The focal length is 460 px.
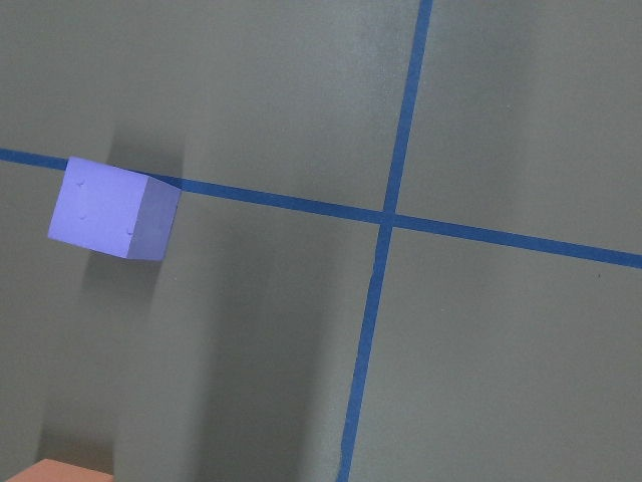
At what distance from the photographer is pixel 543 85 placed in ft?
1.21

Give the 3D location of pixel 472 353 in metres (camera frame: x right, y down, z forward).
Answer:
(0.117, 0.088, 0.357)

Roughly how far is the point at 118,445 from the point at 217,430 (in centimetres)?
8.2

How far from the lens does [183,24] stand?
0.40m

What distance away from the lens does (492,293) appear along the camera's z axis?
1.180 ft

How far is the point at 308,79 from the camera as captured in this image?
383 millimetres

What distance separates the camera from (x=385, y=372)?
361 millimetres

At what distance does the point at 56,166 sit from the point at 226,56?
0.563 feet

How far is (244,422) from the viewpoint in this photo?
36.6 centimetres

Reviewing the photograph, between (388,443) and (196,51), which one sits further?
(196,51)

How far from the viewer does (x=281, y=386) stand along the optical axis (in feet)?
1.20

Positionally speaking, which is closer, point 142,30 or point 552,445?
point 552,445

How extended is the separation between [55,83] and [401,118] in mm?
298

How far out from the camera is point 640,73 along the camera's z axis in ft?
1.19

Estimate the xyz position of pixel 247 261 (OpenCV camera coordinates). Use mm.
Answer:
(-60, 18, 376)

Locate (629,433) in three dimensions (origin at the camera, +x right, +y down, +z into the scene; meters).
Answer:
(0.231, 0.145, 0.345)

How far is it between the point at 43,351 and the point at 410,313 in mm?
303

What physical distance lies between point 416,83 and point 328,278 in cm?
17.3

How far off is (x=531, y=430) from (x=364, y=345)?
0.14 metres

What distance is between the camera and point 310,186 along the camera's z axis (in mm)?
376

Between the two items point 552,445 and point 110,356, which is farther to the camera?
point 110,356
